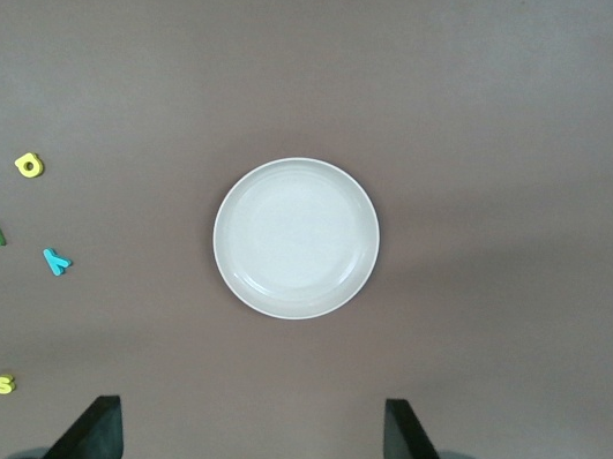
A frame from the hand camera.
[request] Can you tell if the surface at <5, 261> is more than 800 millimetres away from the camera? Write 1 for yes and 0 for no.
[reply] 0
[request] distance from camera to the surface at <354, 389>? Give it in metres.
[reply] 0.607 metres.
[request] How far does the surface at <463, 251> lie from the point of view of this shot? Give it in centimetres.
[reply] 57.8 centimetres.
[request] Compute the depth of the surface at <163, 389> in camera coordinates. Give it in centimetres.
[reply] 58.6 centimetres.
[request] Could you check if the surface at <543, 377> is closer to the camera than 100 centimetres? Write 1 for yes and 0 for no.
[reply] 1
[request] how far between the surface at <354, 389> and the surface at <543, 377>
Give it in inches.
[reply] 10.4 inches.
